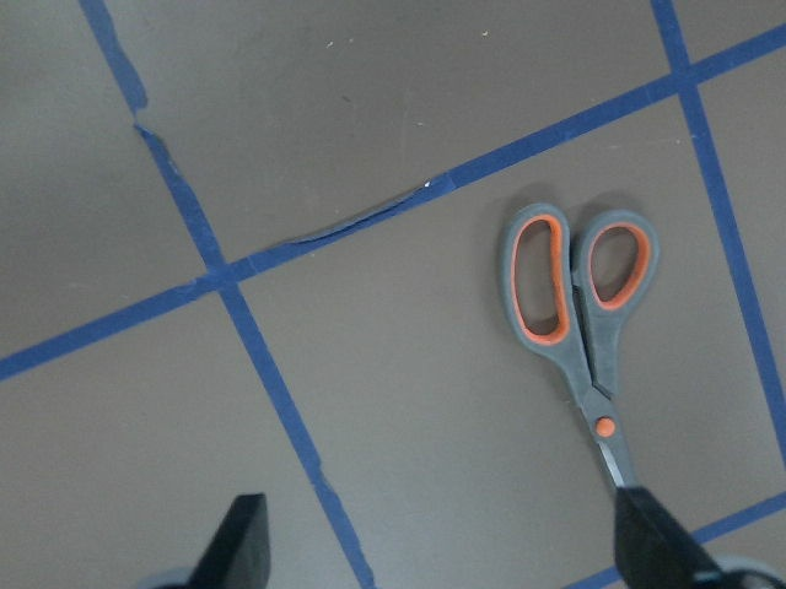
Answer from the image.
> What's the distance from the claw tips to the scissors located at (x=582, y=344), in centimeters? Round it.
15 centimeters
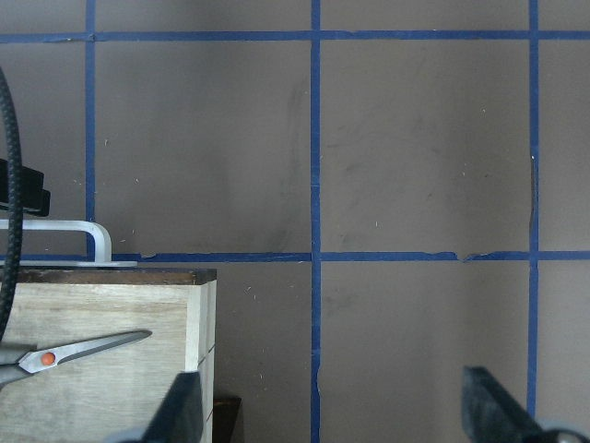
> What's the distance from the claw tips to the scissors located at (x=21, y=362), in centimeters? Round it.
30 centimeters
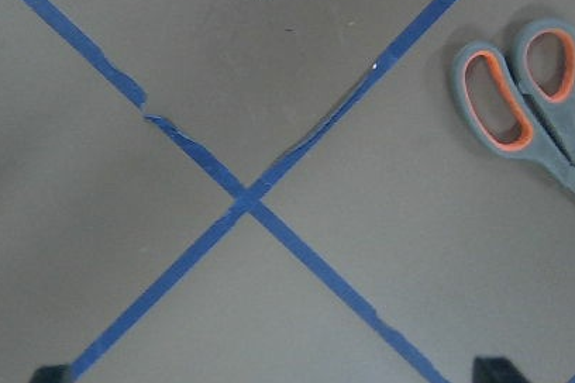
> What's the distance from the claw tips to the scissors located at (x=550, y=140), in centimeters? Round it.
29 centimeters
